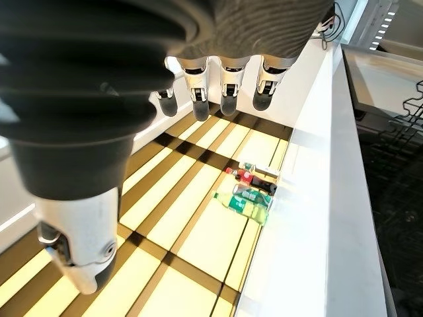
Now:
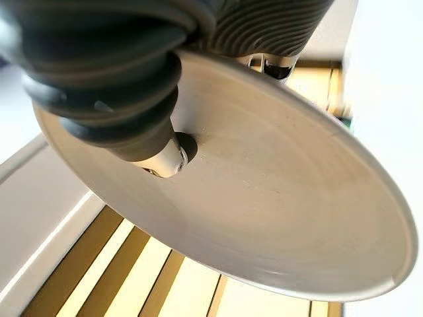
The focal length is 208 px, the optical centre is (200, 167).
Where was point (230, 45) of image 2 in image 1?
on the gripper
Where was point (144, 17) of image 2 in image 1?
on the gripper
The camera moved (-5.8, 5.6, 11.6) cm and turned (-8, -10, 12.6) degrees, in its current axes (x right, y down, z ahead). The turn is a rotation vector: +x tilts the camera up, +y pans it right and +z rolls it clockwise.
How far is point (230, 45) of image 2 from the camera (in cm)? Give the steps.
Match in image 1: it moves with the camera, so can't triangulate
Depth by eye ≈ 6.5 cm
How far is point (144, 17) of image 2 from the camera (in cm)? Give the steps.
Match in image 1: it moves with the camera, so can't triangulate
Depth by eye ≈ 4.4 cm
